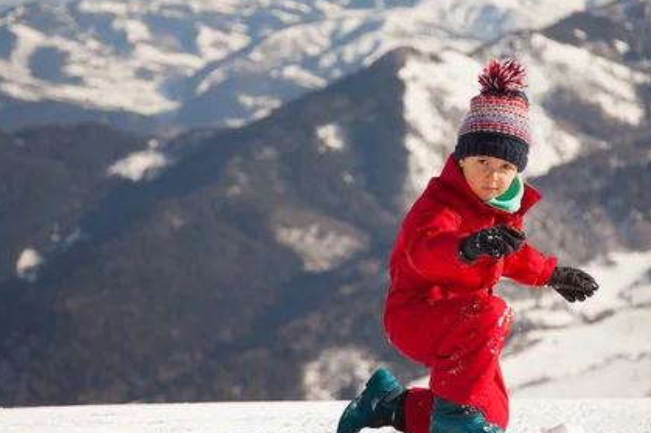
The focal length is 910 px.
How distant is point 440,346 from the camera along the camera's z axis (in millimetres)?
8882

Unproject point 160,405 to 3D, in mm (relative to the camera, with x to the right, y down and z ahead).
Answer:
(-3176, 3656, 17639)

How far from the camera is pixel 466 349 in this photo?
879cm

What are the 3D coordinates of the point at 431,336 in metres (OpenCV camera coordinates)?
(1.03, 1.17, 8.89)

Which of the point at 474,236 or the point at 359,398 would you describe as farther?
the point at 359,398

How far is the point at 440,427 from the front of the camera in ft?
29.3

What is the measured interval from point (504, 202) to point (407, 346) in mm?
1737

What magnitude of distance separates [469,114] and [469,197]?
0.94 metres

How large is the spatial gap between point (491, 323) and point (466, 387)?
2.22 ft

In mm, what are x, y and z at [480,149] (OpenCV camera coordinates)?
(1535, -660, 8913)

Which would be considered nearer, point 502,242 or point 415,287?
point 502,242

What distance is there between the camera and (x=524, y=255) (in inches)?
373

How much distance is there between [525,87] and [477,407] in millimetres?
3276

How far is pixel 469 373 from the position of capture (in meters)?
8.85

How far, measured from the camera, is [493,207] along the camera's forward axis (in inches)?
350

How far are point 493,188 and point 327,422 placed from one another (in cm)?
424

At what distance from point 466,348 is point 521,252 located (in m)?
1.30

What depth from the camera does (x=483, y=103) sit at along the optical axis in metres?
9.20

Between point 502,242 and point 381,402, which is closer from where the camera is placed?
point 502,242

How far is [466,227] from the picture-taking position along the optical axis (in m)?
8.85

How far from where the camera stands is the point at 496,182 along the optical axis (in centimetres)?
880
